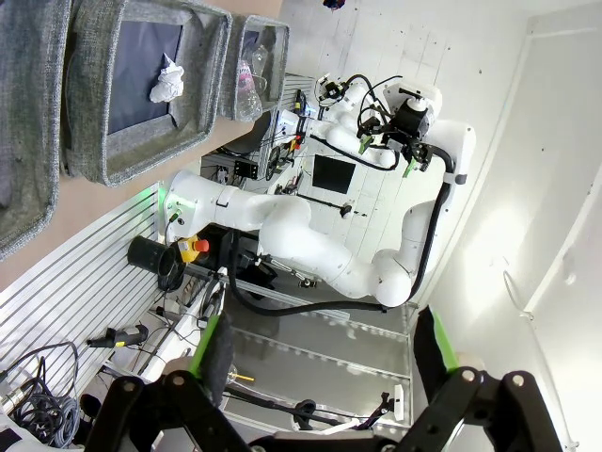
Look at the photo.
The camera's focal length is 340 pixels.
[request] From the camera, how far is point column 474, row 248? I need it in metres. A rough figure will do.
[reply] 3.13 m
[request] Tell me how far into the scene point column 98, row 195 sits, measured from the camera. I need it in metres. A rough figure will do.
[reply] 0.42 m
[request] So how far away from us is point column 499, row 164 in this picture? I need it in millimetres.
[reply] 2948 mm
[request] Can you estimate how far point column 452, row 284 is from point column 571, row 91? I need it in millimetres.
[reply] 2317 mm
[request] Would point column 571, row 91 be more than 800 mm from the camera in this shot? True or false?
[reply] true
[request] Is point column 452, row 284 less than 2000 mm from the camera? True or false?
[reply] false
